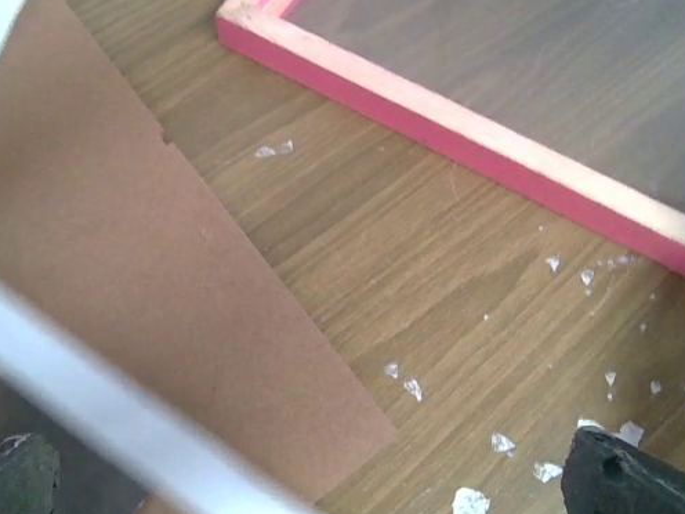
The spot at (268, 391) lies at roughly 20.7 cm from the camera.
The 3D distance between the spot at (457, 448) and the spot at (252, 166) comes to 14.9 cm.
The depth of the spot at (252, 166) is 24.8 cm.
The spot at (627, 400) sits 22.2 cm from the camera.
